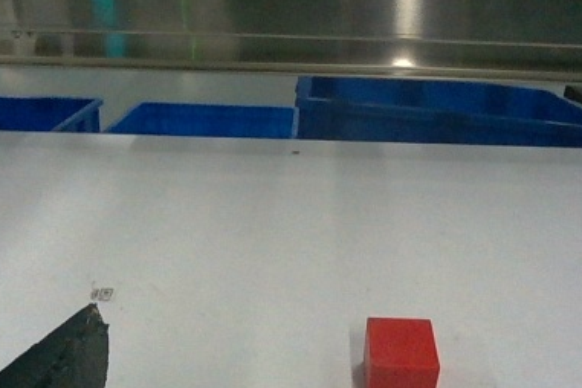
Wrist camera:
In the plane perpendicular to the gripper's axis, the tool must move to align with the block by 1.5 in to the right and 6.4 in down.
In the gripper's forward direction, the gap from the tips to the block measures 6.0 in.
